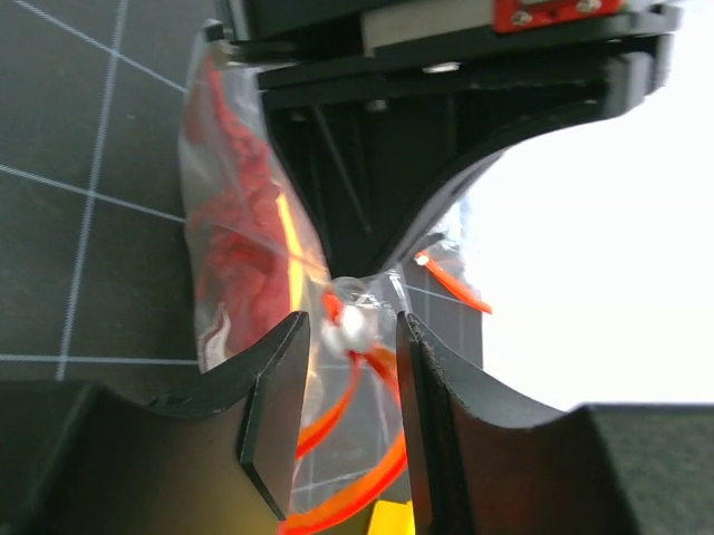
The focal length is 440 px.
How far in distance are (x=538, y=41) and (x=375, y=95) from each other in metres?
0.04

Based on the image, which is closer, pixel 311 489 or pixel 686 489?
pixel 686 489

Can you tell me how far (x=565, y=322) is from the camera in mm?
691

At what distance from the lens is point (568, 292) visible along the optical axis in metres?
0.70

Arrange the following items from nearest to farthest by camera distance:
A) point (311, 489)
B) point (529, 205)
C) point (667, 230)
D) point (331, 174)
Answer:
point (331, 174) → point (311, 489) → point (667, 230) → point (529, 205)

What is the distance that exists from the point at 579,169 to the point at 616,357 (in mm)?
306

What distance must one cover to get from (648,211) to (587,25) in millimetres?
705

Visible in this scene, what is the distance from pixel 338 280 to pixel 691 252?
0.65 m

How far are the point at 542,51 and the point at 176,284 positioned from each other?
11.70 inches

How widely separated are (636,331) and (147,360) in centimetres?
64.4

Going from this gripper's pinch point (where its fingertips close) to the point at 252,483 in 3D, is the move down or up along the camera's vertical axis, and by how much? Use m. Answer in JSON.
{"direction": "down", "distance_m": 0.020}

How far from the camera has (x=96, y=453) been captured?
36 millimetres

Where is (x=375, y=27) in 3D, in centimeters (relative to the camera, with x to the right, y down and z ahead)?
(0.3, -4.9, 9.0)

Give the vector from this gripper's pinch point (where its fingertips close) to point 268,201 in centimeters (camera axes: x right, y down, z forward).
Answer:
(-4.8, -5.5, 9.4)

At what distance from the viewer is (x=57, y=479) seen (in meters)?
0.03

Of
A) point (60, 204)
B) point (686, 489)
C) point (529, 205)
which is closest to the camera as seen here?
point (686, 489)

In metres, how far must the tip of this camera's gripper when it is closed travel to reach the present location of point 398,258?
0.03

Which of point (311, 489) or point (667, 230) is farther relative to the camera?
point (667, 230)

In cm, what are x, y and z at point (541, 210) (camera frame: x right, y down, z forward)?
(31.4, -9.8, 74.8)

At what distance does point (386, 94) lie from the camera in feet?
0.33

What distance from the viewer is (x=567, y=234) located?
0.71 metres

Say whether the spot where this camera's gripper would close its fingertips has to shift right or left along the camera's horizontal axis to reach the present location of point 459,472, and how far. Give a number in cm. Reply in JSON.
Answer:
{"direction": "right", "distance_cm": 1.6}

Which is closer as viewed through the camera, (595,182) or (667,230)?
(667,230)

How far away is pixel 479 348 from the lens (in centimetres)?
72.7

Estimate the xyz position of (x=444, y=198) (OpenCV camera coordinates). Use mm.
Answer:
(26, -20, 130)

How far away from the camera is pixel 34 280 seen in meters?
0.25

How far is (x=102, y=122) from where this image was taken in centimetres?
28.8
